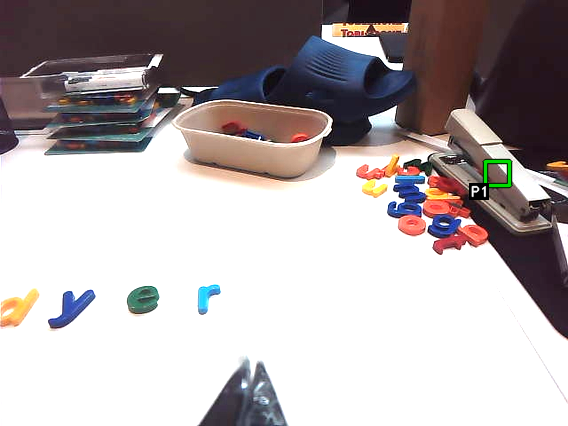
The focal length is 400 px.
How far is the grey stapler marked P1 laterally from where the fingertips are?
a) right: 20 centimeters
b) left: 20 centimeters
a) right: 20 centimeters
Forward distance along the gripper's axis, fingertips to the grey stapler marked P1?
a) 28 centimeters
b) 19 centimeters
a) 28 centimeters
